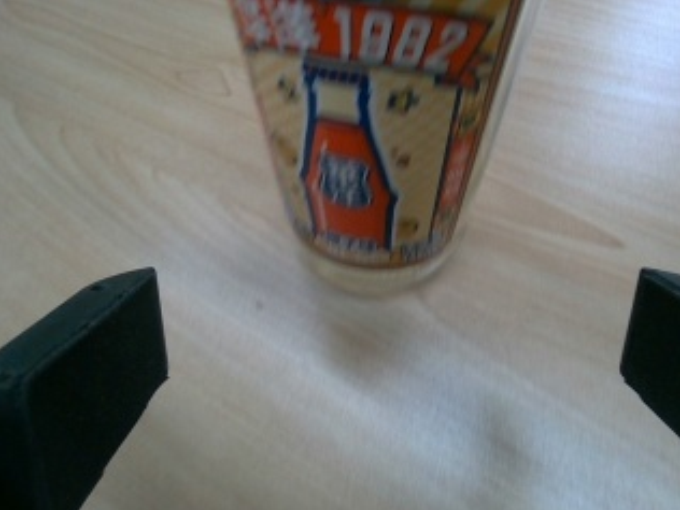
**Question:** If I'm looking through this camera, how far away is the bottle at column 379, row 136?
(1) 14.0cm (2) 9.7cm
**Answer:** 2

**Question:** Which object, point column 67, row 203 or point column 128, row 450, has more distance to the camera?
(1) point column 128, row 450 (2) point column 67, row 203
**Answer:** 2

**Question:** Need to know if point column 388, row 442 is further from the camera than point column 164, row 295.
(1) Yes (2) No
**Answer:** 2

**Question:** What's the range from the camera to point column 175, row 231?
(1) 17.2cm (2) 86.8cm (3) 29.6cm (4) 50.7cm
**Answer:** 1

**Question:** what depth is point column 317, row 41 at
(1) 5.1cm (2) 8.3cm (3) 13.6cm (4) 22.3cm
**Answer:** 2

**Question:** Can you tell how far point column 330, row 149 is from the camera?
(1) 10.2cm (2) 19.1cm
**Answer:** 1

